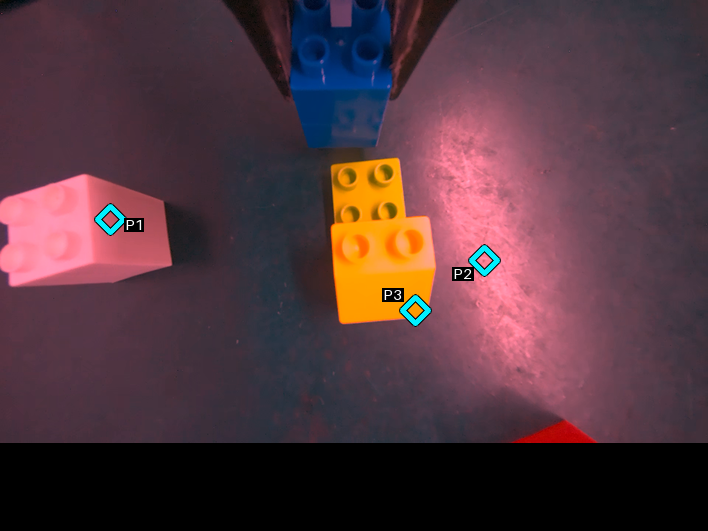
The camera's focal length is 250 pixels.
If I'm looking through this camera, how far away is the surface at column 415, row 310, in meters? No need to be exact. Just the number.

0.09

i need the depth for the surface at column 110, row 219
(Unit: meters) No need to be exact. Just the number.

0.10

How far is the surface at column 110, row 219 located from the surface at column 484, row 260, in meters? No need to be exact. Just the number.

0.16

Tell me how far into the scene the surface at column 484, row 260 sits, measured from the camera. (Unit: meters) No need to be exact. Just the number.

0.12

